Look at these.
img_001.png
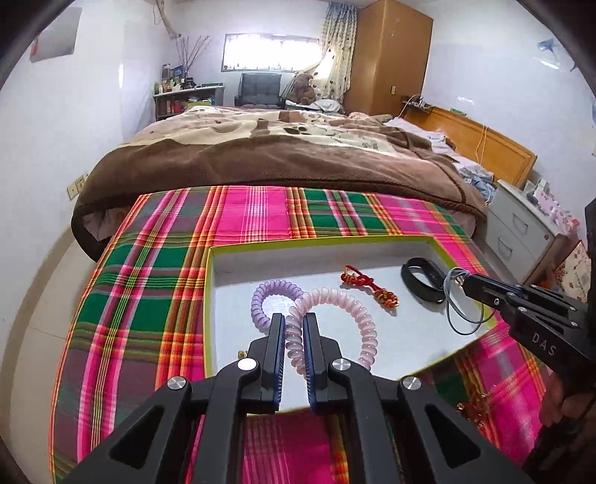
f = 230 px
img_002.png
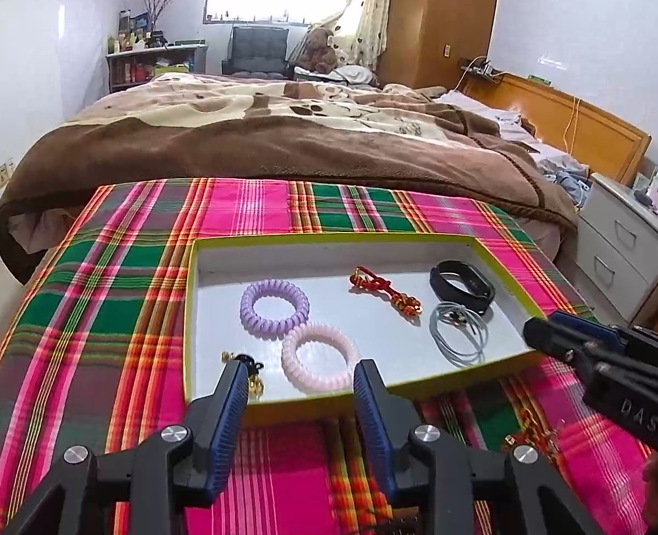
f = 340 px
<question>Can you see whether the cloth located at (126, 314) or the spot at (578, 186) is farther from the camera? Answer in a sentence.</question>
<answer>The spot at (578, 186) is more distant.</answer>
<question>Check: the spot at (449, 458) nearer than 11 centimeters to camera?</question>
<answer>Yes</answer>
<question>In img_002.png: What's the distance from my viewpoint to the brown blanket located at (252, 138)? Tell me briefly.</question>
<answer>74.6 centimeters or so.</answer>
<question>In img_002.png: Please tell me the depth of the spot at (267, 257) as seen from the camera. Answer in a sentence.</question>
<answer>The camera is 28.1 centimeters from the spot at (267, 257).</answer>
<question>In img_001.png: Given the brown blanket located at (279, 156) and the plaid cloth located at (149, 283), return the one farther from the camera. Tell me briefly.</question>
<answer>The brown blanket.</answer>
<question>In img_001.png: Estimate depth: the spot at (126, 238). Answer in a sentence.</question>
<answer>The spot at (126, 238) sits about 24.1 centimeters away.</answer>
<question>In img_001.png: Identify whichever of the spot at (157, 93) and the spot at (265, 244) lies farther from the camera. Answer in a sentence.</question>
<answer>My answer is the spot at (157, 93).</answer>
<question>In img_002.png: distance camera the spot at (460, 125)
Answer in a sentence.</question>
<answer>I'd say 128.0 centimeters.</answer>
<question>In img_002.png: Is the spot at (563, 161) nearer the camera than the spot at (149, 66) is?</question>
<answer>Yes</answer>
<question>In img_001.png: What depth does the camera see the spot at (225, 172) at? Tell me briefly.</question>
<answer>Around 60.4 centimeters.</answer>
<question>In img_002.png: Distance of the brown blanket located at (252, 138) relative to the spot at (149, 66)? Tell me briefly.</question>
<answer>Roughly 213.9 centimeters.</answer>
